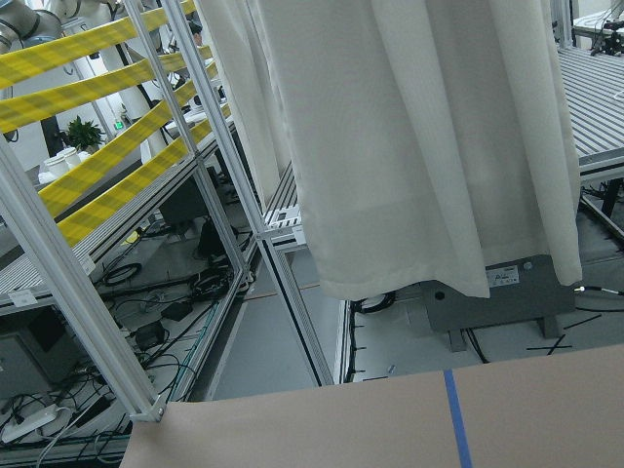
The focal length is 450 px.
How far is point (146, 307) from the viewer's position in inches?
97.76

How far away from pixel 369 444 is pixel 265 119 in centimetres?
110.5

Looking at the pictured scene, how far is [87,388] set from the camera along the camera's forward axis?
1959 millimetres

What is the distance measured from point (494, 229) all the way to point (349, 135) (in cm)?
41.7

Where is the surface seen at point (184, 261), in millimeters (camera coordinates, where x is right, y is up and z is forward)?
(-811, -165, 2886)

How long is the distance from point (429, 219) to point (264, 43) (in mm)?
543

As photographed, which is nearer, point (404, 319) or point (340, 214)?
point (340, 214)

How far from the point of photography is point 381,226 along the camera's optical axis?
1091 millimetres

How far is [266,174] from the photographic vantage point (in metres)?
1.349

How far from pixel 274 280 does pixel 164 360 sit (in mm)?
1052

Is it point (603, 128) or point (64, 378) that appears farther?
point (64, 378)

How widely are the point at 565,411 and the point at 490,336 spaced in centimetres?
116.8

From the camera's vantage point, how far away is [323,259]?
3.731 ft

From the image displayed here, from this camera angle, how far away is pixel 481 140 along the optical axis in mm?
1002

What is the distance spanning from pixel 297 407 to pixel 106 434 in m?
1.456

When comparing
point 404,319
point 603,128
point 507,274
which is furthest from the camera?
point 404,319

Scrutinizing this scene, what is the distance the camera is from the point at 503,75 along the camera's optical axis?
0.937 meters

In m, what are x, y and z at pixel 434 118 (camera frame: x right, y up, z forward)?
(0.242, 0.232, 0.893)

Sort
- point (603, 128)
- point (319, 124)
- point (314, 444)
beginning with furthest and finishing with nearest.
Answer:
point (603, 128)
point (319, 124)
point (314, 444)

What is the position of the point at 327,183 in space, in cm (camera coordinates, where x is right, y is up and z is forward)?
(3.5, 12.1, 104.8)

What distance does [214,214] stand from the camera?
95.48 inches

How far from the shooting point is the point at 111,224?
1635mm

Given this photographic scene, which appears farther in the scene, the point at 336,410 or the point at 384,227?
the point at 384,227
